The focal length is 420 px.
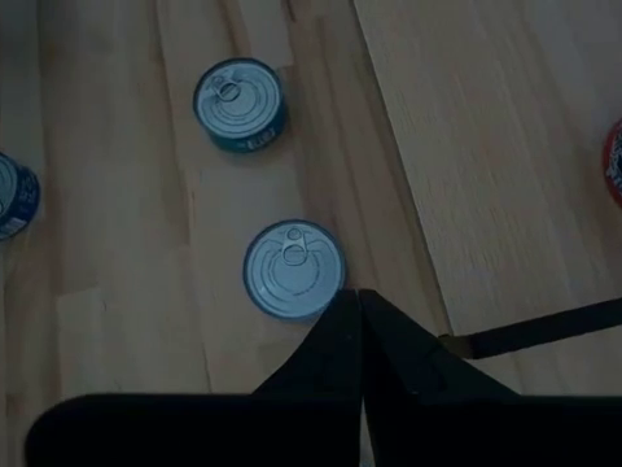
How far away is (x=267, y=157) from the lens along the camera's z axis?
412 millimetres

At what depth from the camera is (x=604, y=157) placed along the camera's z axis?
234 mm

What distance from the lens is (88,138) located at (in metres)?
0.433

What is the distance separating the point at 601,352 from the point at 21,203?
0.534 m

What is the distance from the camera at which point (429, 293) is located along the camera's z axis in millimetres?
367

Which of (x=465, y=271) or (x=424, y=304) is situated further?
(x=424, y=304)

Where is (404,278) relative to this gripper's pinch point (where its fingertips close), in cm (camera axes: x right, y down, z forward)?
(7.2, 2.1, 26.3)

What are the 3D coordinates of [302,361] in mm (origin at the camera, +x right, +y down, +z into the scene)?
(-1, 20, 67)

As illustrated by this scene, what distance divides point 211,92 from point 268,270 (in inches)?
7.16

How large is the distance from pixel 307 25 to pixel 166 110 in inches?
6.88

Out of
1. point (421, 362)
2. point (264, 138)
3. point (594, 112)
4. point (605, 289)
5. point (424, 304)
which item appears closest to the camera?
point (421, 362)

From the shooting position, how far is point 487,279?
0.223 meters

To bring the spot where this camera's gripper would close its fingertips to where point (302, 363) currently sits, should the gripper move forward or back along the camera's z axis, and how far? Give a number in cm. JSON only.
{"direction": "back", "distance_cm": 4.3}

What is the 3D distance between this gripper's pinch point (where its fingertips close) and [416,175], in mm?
150

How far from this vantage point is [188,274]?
38.8 centimetres

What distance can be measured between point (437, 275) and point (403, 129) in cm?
8.9

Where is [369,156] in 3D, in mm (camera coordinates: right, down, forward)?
(57, -74, 404)

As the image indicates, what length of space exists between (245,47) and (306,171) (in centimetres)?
15.9

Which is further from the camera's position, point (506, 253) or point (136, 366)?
point (136, 366)

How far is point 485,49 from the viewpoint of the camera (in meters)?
0.259

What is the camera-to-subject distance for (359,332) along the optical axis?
7.9 centimetres

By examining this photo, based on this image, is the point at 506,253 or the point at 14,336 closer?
the point at 506,253

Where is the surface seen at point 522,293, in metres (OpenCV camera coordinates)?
(0.112, 0.032, 0.220)

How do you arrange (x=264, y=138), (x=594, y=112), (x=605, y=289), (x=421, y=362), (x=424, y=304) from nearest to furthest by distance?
(x=421, y=362) → (x=605, y=289) → (x=594, y=112) → (x=424, y=304) → (x=264, y=138)

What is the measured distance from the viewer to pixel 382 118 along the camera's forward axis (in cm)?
41.3

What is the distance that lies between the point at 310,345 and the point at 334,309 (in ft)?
0.065

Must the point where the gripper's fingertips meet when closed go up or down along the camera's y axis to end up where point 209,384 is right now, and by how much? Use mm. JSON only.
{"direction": "down", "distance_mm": 111}
